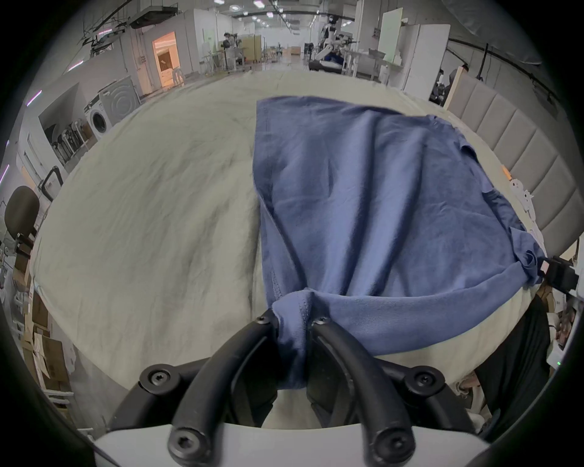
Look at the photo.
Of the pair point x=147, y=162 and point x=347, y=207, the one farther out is point x=147, y=162.
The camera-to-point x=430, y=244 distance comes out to 0.139 m.
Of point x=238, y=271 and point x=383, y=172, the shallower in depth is point x=238, y=271.
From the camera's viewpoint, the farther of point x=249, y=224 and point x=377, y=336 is point x=249, y=224.
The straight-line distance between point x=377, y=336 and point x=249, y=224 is 0.126 m.
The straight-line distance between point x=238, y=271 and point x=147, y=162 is 0.241 m.
